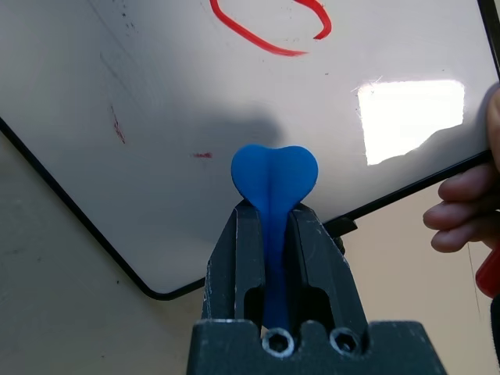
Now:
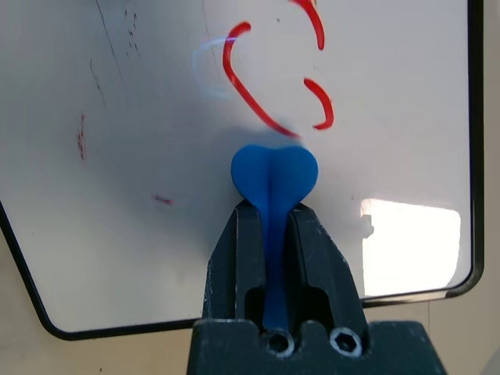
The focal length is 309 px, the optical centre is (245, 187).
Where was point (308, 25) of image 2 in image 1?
out of view
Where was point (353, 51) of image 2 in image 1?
out of view
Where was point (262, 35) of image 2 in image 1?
out of view
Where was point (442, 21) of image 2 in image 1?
out of view
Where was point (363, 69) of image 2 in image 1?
out of view
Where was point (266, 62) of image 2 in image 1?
out of view
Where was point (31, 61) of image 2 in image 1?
out of view
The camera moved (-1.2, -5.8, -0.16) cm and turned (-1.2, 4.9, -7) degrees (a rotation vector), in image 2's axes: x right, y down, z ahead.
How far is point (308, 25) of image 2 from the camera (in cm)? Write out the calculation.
Match in image 1: out of view, so can't triangulate
Depth ≈ 11.6 cm
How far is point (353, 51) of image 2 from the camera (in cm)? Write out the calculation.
Match in image 1: out of view, so can't triangulate
Depth ≈ 11.8 cm
